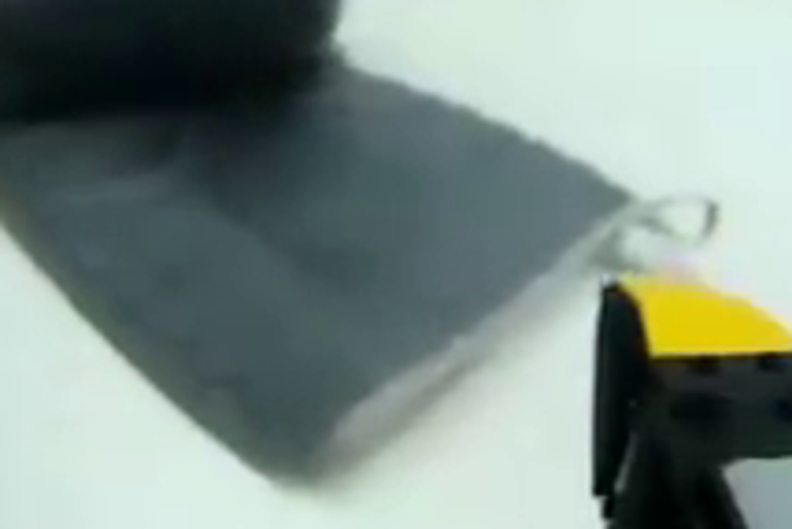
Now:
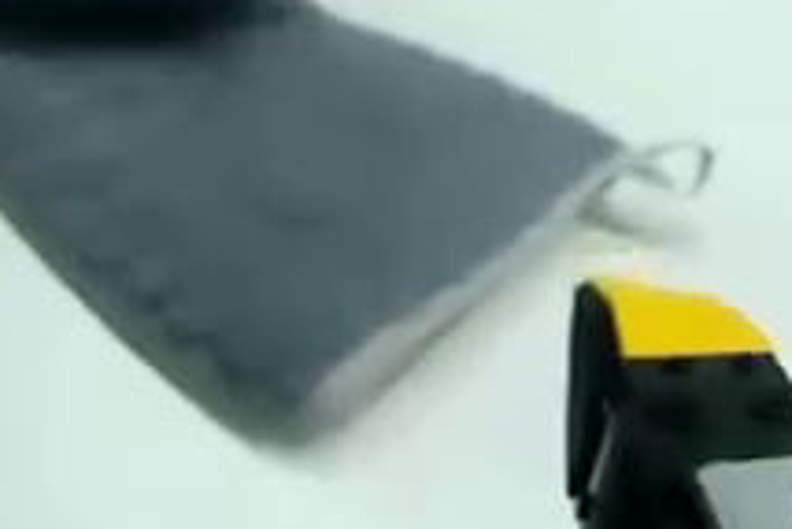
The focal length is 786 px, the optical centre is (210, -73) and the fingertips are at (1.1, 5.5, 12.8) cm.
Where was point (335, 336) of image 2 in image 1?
[353, 381]
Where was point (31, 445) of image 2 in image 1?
[63, 482]
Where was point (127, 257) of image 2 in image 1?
[155, 302]
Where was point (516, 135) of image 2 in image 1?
[526, 184]
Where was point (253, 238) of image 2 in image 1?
[275, 284]
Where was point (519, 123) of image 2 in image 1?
[530, 173]
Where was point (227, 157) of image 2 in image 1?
[249, 204]
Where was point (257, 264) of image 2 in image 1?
[279, 310]
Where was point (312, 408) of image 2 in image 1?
[332, 451]
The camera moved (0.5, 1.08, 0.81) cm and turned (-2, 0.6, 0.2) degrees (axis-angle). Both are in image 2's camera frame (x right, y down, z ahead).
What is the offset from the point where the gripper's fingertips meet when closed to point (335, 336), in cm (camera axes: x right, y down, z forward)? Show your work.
Same point in image 1: (353, 381)
Lens distortion: too large to triangulate
Depth by eye ≈ 17.5 cm
Right of the camera ≈ 3.1 cm
Down from the camera ≈ 10.2 cm
From the fingertips = (right, down, depth) − fingertips = (3.1, 10.2, 17.5) − (1.1, 5.5, 12.8) = (2.0, 4.7, 4.7) cm
Would the fingertips close on that exact spot? no
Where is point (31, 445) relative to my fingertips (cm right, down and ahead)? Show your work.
Same point in image 1: (63, 482)
Lens distortion: too large to triangulate
Depth by eye ≈ 16.1 cm
Right of the camera ≈ -4.5 cm
Down from the camera ≈ 12.9 cm
From the fingertips = (right, down, depth) − fingertips = (-4.5, 12.9, 16.1) − (1.1, 5.5, 12.8) = (-5.6, 7.4, 3.3) cm
Would the fingertips close on that exact spot? no
